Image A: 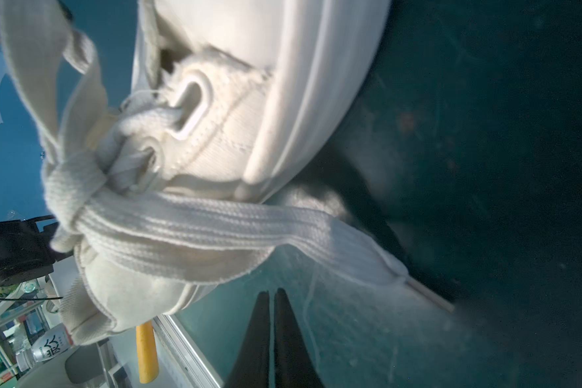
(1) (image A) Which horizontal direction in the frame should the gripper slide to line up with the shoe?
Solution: Left.
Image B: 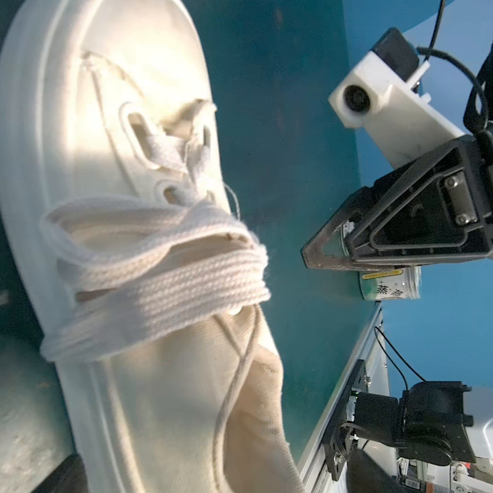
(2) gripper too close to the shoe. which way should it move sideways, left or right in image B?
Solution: Right.
